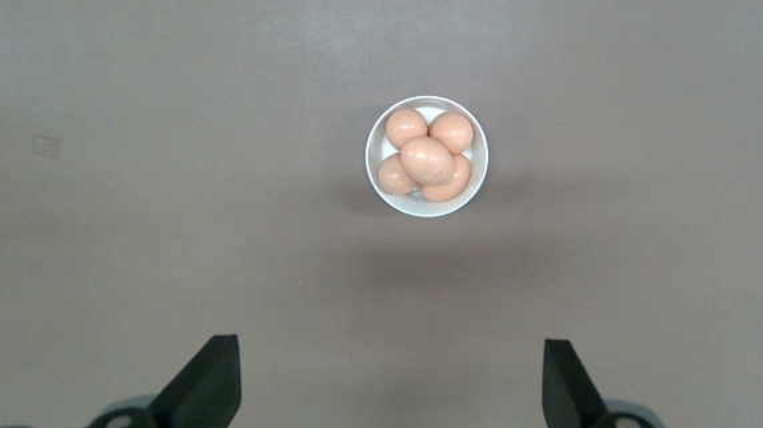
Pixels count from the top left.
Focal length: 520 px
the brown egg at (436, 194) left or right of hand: right
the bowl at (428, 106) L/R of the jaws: right
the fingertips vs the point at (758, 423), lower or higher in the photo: higher
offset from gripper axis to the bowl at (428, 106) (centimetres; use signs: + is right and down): [1, -7]
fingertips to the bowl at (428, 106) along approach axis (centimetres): 37
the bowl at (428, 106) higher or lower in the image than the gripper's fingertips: higher
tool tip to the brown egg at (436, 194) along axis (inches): 14
